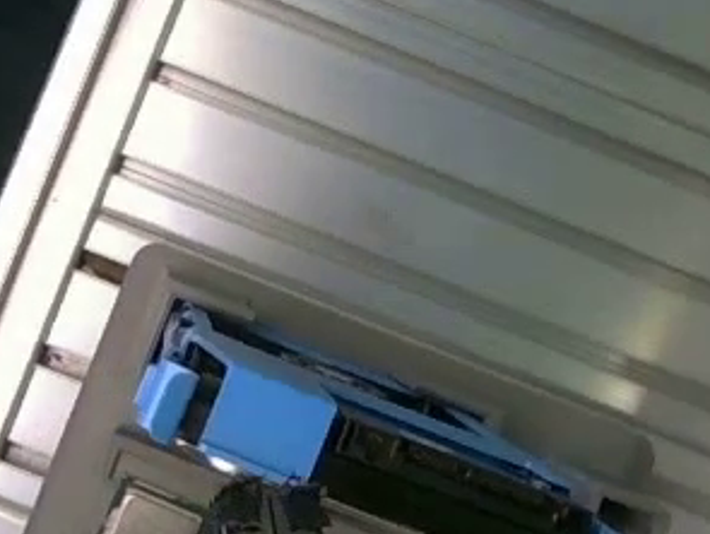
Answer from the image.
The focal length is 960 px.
the spot at (441, 287) / the ribbed metal desk at (518, 70) distance (millimeters): 91
Distance (the spot at (314, 431), the spot at (290, 316)) (millimeters): 154
the ribbed metal desk at (518, 70) depth estimate (millimeters): 388
